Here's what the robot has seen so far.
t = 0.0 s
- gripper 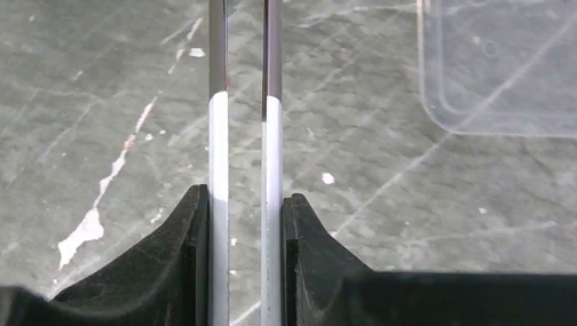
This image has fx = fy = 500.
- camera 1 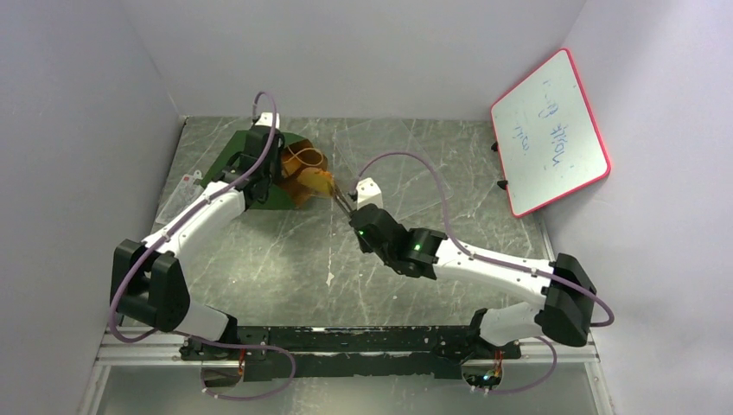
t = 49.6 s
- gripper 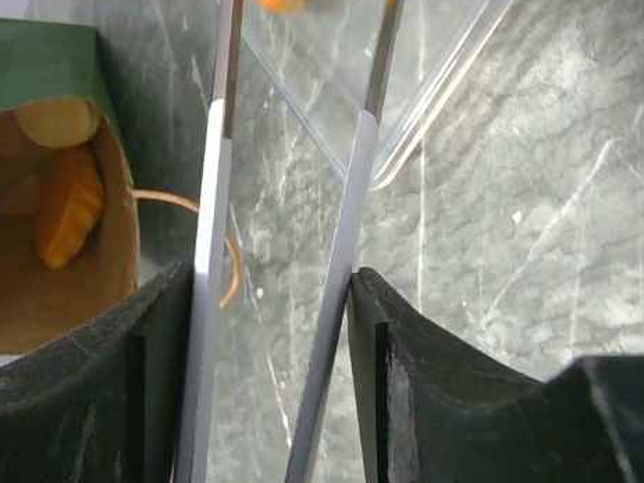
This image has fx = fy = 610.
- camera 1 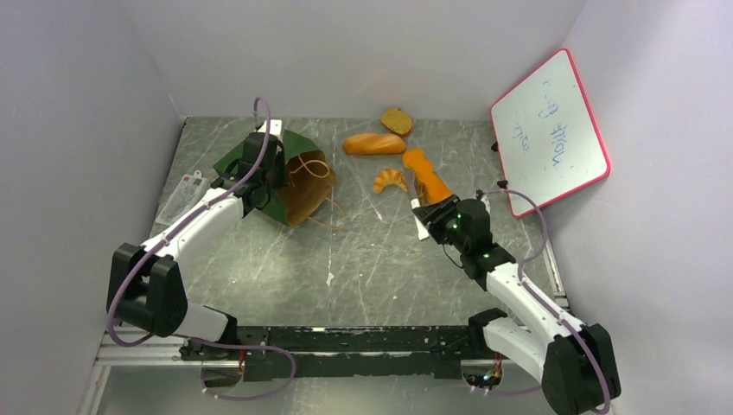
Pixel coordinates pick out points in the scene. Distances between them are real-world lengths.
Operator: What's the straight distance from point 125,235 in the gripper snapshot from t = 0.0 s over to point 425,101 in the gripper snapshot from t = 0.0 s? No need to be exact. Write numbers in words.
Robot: Two hundred one millimetres.
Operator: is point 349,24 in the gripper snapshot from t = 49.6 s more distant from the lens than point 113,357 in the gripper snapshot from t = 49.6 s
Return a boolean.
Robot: True
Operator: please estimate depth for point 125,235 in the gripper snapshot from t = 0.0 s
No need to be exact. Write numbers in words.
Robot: Two hundred ninety-five millimetres.
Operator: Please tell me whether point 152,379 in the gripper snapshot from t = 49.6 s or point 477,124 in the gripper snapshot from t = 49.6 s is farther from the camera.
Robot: Point 477,124 in the gripper snapshot from t = 49.6 s.
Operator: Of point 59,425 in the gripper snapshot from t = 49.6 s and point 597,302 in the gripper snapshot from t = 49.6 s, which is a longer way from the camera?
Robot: Point 597,302 in the gripper snapshot from t = 49.6 s.
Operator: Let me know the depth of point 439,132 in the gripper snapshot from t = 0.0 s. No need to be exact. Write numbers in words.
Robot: Three hundred twelve millimetres.
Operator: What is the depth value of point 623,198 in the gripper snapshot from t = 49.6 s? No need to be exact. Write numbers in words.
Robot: Two hundred five millimetres.
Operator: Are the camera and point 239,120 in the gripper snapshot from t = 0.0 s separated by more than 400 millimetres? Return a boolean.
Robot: False
